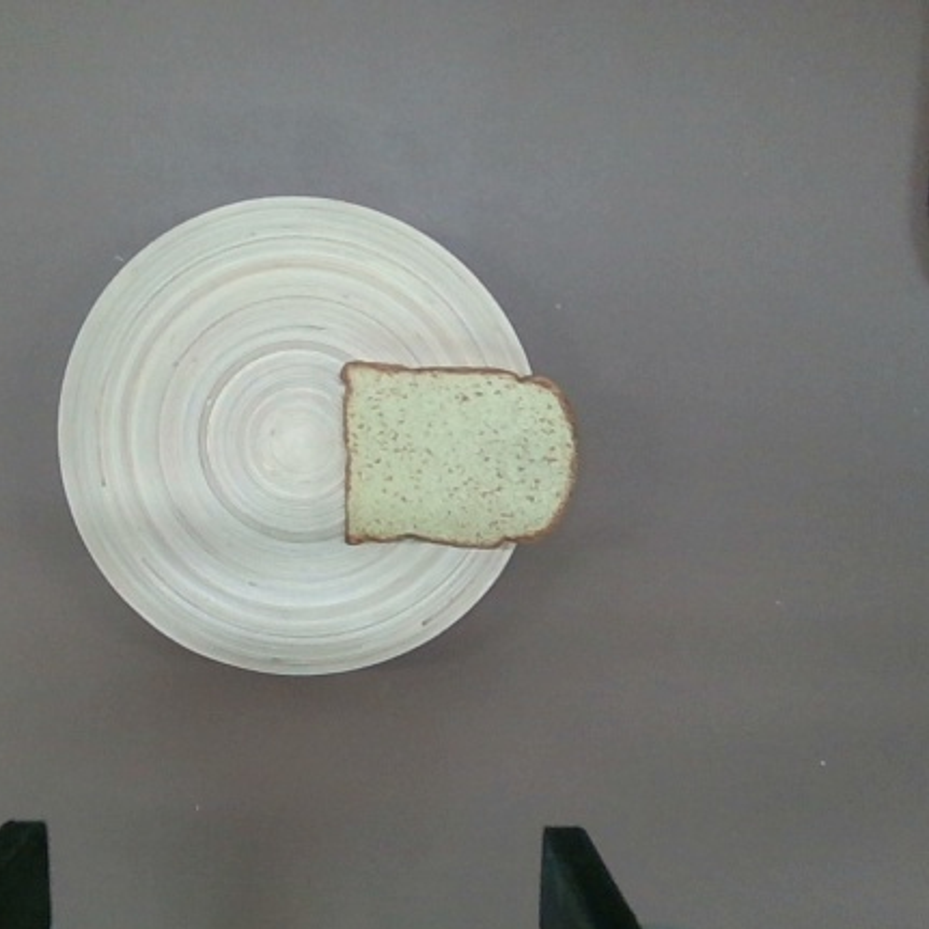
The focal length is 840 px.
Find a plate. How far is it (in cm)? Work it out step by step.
Position in the image: (216, 477)
Opposite edges: (269, 673), (308, 196)
Size in pixels = √((308 − 269)² + (673 − 196)²) = 479 px
True size ≈ 29.9 cm
Depth = focal length × true size ÷ size in pixels = 840 × 29.9 ÷ 479 = 52.4 cm
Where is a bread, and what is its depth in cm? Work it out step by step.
Position in the image: (458, 458)
Opposite edges: (345, 453), (575, 460)
Size in pixels = √((575 − 345)² + (460 − 453)²) = 230 px
True size ≈ 14.2 cm
Depth = focal length × true size ÷ size in pixels = 840 × 14.2 ÷ 230 = 51.9 cm
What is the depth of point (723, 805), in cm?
61.3
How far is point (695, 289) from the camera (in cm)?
53.5
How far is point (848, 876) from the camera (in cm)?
62.5
